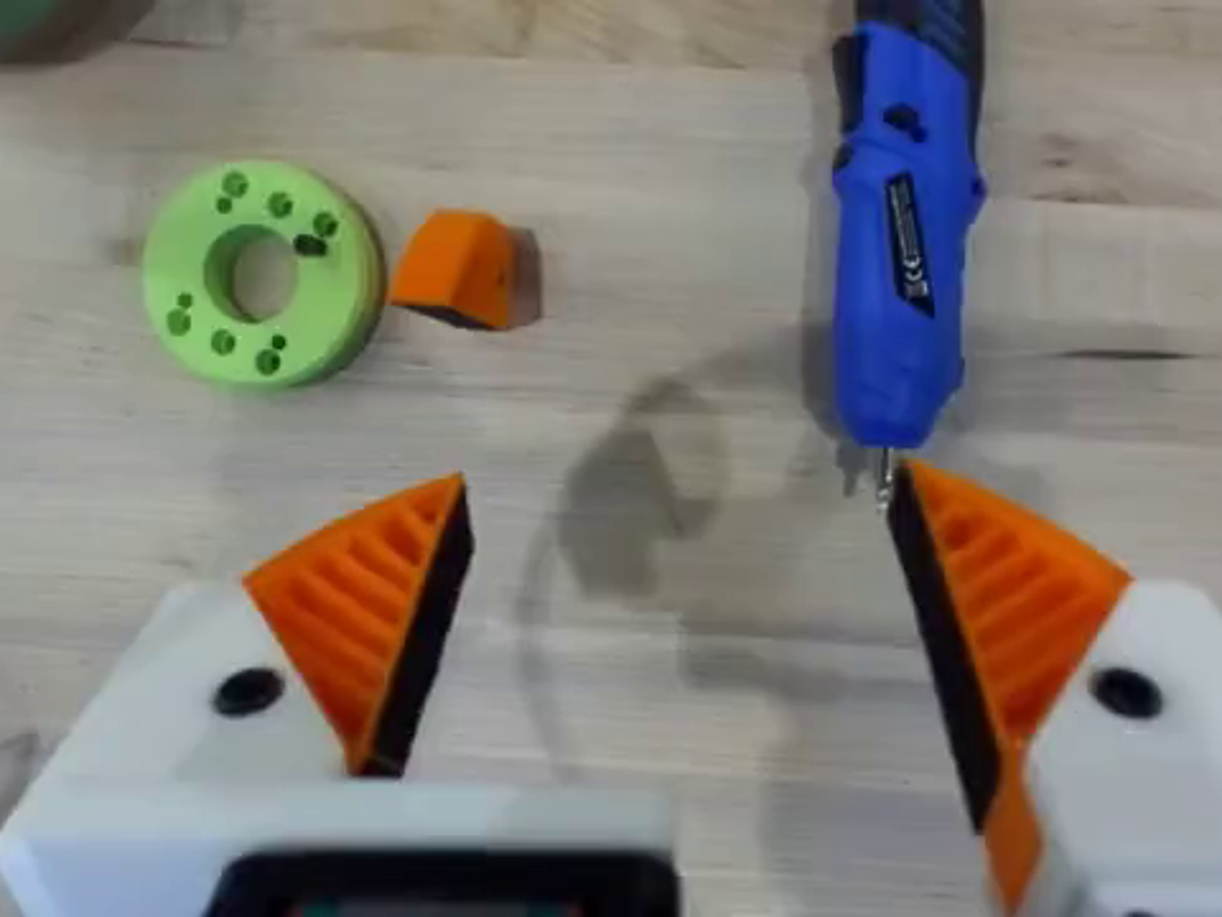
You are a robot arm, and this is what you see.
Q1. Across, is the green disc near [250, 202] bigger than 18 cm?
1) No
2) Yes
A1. 1

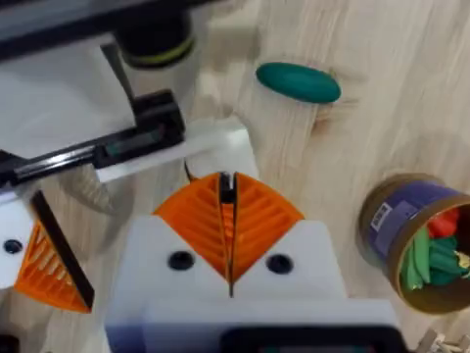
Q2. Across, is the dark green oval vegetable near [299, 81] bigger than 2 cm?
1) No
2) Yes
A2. 2

